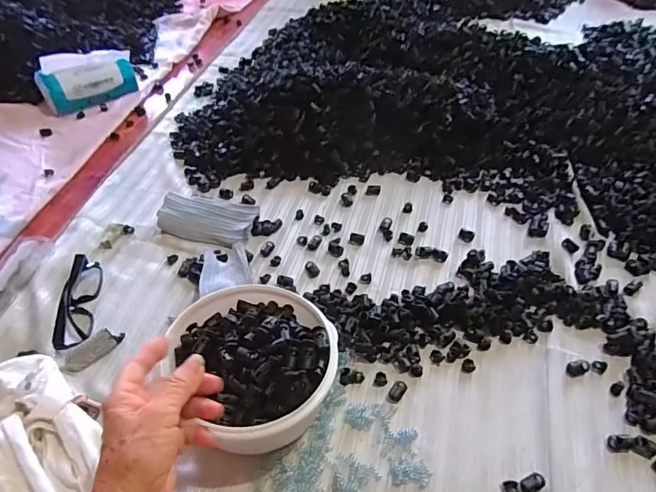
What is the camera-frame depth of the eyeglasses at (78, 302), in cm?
57.4
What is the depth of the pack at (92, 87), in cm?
88.3
